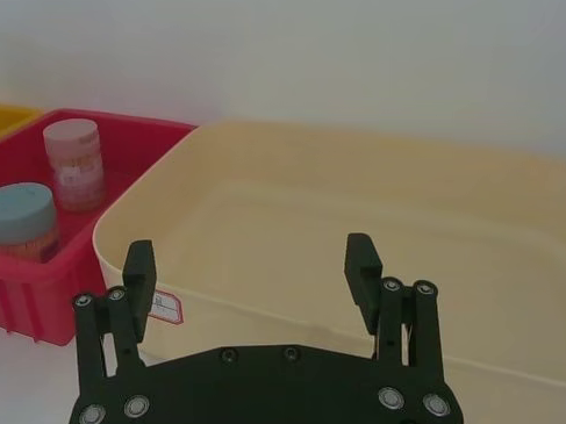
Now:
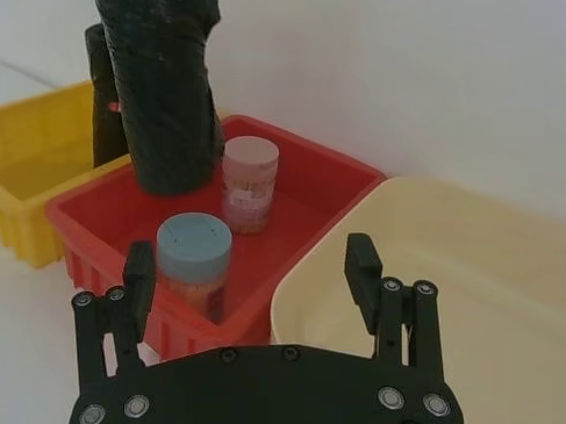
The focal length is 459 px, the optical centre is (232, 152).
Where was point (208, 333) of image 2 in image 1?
[36, 271]
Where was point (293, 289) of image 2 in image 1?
[116, 224]
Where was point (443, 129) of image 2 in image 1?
[232, 77]
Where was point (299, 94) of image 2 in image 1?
[109, 77]
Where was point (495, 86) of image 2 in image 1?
[258, 30]
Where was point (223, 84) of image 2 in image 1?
[39, 84]
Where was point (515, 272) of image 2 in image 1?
[315, 180]
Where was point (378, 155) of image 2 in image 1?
[189, 114]
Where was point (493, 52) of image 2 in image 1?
[248, 3]
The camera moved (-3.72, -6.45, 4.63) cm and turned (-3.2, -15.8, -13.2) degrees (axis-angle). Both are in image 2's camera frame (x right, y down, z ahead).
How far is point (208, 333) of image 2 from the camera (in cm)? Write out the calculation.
Match in image 1: (36, 271)
Lens distortion: small
With the camera's turn undone = (36, 271) rotated by (3.2, 15.8, 13.2) degrees = (157, 206)
Parallax in y = 206 - 333 = -127 px
Pixels from centre = 206 - 152 = 54 px
Depth = (focal length × move down - pixels from centre × move ahead) / parallax = (459 × (-6.45) - 54 × 4.63) / (-127) = (-2960.55 - 250.02) / (-127) = -3210.57 / (-127) = 25.3 cm
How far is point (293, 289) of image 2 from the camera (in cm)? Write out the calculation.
Match in image 1: (116, 224)
Lens distortion: small
With the camera's turn undone = (116, 224) rotated by (3.2, 15.8, 13.2) degrees = (234, 183)
Parallax in y = 183 - 289 = -106 px
Pixels from centre = 183 - 152 = 31 px
Depth = (focal length × move down - pixels from centre × move ahead) / parallax = (459 × (-6.45) - 31 × 4.63) / (-106) = (-2960.55 - 143.53) / (-106) = -3104.08 / (-106) = 29.3 cm
